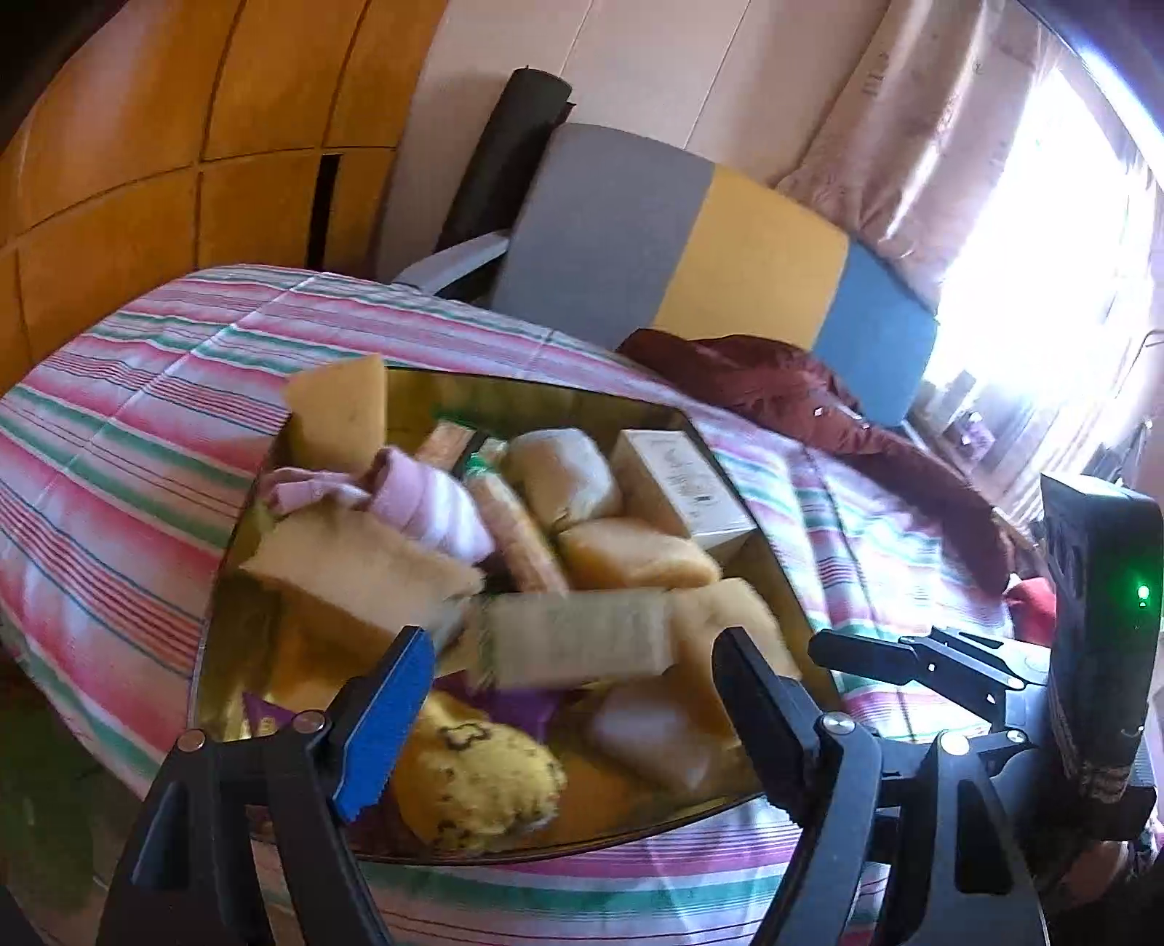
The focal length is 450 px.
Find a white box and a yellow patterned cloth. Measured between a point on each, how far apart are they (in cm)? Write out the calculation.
White box: pixel (684, 488), depth ≈ 26.6 cm
Yellow patterned cloth: pixel (473, 779), depth ≈ 11.0 cm
Offset across the image ≈ 13.2 cm
Depth offset = 26.6 - 11.0 = 15.6 cm
Distance = √(offset across the image² + depth offset²) = √(13.2² + 15.6²) = 20.4 cm
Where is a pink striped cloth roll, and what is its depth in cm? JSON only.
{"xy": [430, 510], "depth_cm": 18.3}
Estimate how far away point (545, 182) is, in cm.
81.6
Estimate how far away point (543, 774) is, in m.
0.123
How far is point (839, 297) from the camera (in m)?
0.854
